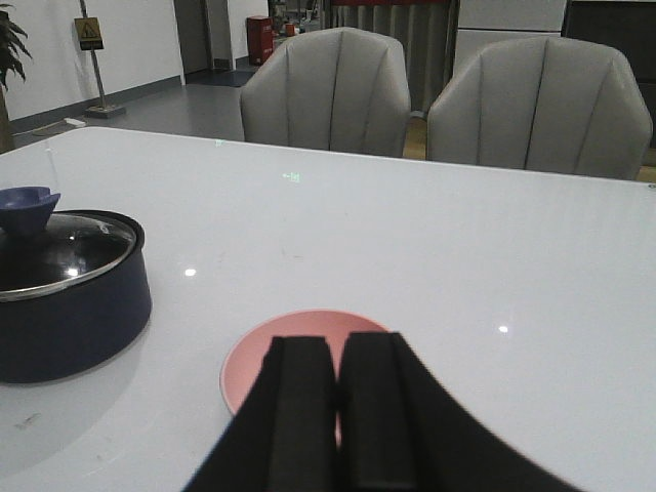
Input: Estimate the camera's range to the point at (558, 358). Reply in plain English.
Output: 44.3 centimetres, roughly.
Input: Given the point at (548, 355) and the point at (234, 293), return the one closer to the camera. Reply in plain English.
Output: the point at (548, 355)
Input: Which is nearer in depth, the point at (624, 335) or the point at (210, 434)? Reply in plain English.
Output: The point at (210, 434) is closest.
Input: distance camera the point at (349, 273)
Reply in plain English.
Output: About 57.0 centimetres.
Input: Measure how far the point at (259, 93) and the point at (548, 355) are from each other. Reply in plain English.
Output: It comes to 110.4 centimetres.
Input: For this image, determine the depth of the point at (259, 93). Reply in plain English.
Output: Approximately 136.6 centimetres.
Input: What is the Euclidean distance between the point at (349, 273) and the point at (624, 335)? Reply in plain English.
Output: About 27.4 centimetres apart.
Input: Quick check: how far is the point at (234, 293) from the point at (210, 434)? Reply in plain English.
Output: That's roughly 18.3 centimetres.
